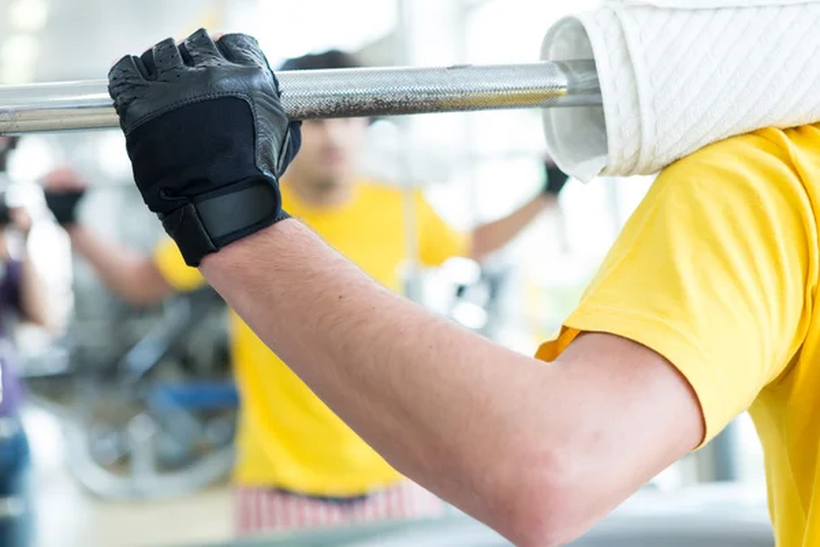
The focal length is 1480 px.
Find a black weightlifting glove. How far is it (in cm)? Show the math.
Pixel: (207, 138)
Opposite edges: (182, 45), (231, 239)
Apparent span = sqrt((231 - 182)^2 + (239 - 45)^2) = 200 px
Physical span ≈ 15.0 cm
Depth = focal length * physical span / apparent span = 1480 * 15.0 / 200 = 111.0 cm
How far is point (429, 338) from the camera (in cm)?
107.0
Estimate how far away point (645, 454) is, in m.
1.058
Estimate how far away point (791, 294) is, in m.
1.075
